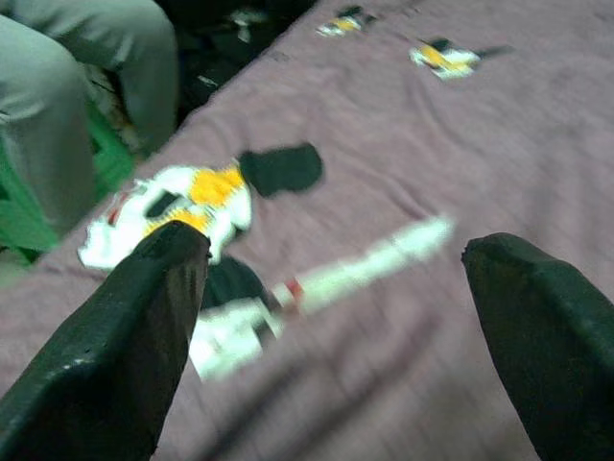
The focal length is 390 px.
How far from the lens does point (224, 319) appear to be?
0.642ft

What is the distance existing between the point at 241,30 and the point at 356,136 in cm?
87.2

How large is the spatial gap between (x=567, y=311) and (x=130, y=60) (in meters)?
0.91

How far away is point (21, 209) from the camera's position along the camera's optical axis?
0.93 meters

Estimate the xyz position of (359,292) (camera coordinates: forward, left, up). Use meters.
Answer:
(0.189, -0.025, -0.031)

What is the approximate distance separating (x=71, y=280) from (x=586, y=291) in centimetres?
33.9

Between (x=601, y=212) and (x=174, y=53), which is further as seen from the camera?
(x=174, y=53)

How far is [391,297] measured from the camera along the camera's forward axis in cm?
18.3

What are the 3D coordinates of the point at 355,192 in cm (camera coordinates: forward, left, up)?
(34.3, -4.3, 3.0)

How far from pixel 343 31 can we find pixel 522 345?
77.6cm

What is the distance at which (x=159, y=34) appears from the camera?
31.28 inches

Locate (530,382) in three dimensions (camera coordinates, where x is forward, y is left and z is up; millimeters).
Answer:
(75, -43, -30)

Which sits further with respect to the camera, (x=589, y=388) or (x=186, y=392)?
(x=186, y=392)

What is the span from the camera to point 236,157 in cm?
42.9

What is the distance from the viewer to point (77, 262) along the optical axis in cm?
34.3

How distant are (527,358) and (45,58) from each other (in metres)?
0.76

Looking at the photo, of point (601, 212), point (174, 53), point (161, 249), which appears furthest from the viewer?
point (174, 53)

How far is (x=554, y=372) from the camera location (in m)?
0.07

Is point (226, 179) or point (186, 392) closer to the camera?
point (186, 392)

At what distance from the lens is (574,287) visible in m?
0.07

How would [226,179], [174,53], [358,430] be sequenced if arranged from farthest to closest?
[174,53]
[226,179]
[358,430]

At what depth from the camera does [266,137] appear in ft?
1.52

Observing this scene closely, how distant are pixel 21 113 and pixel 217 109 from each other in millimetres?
323
